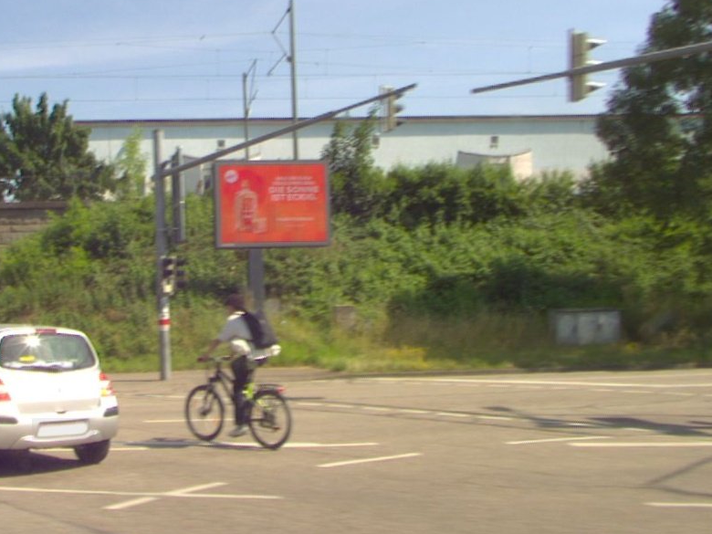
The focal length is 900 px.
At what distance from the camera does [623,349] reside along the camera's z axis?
28128mm

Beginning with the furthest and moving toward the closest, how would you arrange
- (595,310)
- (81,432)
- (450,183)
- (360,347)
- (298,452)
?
(450,183) > (595,310) > (360,347) > (298,452) > (81,432)

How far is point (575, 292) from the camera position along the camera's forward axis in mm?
34267

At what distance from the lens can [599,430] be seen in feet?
41.5

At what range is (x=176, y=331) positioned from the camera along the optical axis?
89.7ft

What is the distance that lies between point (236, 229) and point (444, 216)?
10764 millimetres

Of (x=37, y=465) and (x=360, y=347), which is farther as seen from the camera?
(x=360, y=347)

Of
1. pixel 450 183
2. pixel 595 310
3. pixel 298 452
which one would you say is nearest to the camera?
pixel 298 452

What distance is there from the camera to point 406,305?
103 feet

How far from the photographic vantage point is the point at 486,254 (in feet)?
116

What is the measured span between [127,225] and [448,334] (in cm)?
1215

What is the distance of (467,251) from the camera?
3538 cm

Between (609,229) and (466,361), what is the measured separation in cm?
1527

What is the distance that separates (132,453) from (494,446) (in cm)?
424

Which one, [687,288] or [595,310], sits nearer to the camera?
[595,310]

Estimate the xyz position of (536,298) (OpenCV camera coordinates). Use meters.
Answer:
(6.07, 1.12, 33.28)

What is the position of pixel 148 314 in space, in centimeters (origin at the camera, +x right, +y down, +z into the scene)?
(-658, 145, 2790)

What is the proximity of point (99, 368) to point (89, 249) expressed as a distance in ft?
81.5

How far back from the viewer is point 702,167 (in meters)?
29.2

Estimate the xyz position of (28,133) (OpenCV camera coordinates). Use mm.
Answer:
(-19703, -7855, 52084)

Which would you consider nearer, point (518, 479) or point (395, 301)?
point (518, 479)

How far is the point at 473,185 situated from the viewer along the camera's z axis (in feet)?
126

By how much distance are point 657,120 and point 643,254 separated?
8654mm
